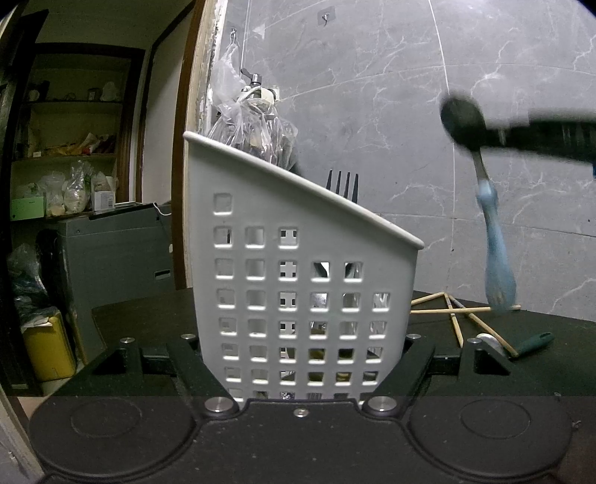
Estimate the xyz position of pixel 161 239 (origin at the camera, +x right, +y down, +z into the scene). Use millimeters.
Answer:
(-564, -65, 1056)

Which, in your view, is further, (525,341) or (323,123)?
(323,123)

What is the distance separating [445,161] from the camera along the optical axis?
439mm

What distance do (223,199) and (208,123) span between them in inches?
30.12

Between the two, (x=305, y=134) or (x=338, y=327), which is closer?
(x=338, y=327)

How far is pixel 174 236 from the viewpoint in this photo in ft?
2.785

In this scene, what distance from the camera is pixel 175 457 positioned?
36mm

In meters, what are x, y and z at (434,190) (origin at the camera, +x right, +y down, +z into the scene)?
(0.248, -0.119, 0.463)

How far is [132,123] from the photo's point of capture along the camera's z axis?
150.3cm

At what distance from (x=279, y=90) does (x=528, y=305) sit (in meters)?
0.771

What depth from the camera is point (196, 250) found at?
87 mm

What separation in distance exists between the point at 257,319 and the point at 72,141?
2024 mm

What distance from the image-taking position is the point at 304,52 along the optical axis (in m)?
0.596

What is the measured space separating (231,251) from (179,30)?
5.927ft

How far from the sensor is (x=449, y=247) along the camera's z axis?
18.09 inches

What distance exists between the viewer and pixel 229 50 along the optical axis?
688 millimetres

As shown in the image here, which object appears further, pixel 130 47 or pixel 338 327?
pixel 130 47

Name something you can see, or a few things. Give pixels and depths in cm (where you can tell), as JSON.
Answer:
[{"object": "plastic bag", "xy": [246, 119], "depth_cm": 52.0}, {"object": "green-handled utensil", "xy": [533, 343], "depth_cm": 24.6}, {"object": "counter", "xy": [540, 372]}, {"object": "black fork", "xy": [355, 191]}, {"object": "white perforated utensil caddy", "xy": [298, 268], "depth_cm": 8.7}, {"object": "grey marble wall", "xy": [410, 112], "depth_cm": 46.3}]
